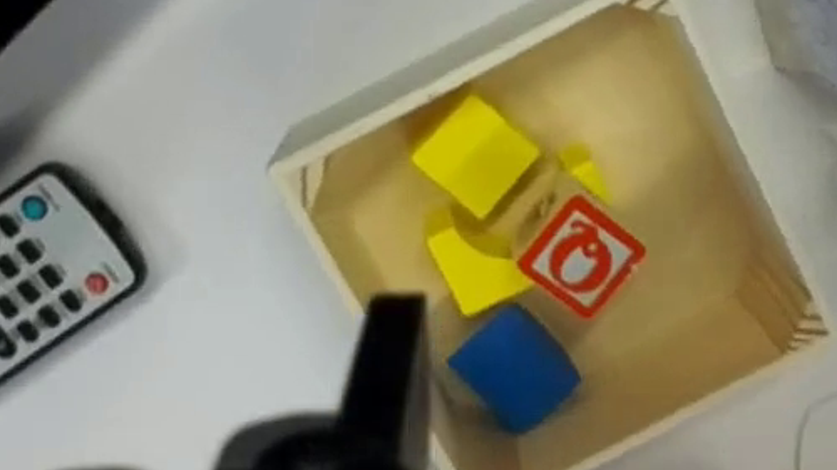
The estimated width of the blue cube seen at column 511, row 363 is 3.8 cm.
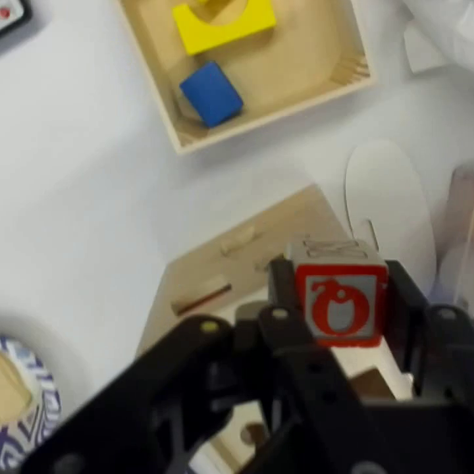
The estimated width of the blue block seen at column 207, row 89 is 2.8 cm.
